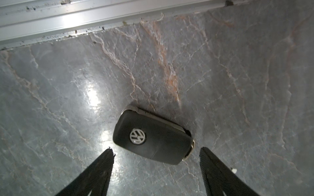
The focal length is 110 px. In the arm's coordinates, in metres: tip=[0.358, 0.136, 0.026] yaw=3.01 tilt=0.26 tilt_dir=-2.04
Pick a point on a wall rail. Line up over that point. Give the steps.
Wall rail: pixel (68, 18)
Where the gripper would land: (157, 155)
Error right in the picture ≈ -0.066 m
Error up in the picture ≈ 0.105 m
Picture right, in the arm's axes = (cos(yaw), sin(yaw)) = (cos(3.01), sin(3.01)) = (-0.991, 0.131)
Picture up, in the arm's axes = (-sin(yaw), cos(yaw)) = (-0.131, -0.991)
Move = error right × picture right + error up × picture up = -0.066 × (-0.991, 0.131) + 0.105 × (-0.131, -0.991) = (0.052, -0.113) m
New position = tip + move = (0.358, 0.136) + (0.052, -0.113) = (0.410, 0.023) m
Length of the move = √(0.052² + (-0.113)²) = 0.124 m
Lined up to begin with (within 0.02 m)? 0.124 ≥ 0.02, so no
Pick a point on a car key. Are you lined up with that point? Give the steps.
Car key: pixel (153, 137)
Where the gripper would land: (157, 155)
Error right in the picture ≈ -0.003 m
Error up in the picture ≈ 0.019 m
Picture right, in the arm's axes = (cos(yaw), sin(yaw)) = (cos(3.01), sin(3.01)) = (-0.991, 0.131)
Picture up, in the arm's axes = (-sin(yaw), cos(yaw)) = (-0.131, -0.991)
Move = error right × picture right + error up × picture up = -0.003 × (-0.991, 0.131) + 0.019 × (-0.131, -0.991) = (0.000, -0.019) m
New position = tip + move = (0.358, 0.136) + (0.000, -0.019) = (0.358, 0.117) m
Length of the move = √(0.000² + (-0.019)²) = 0.019 m
Lined up (within 0.02 m)? 0.019 < 0.02, so yes
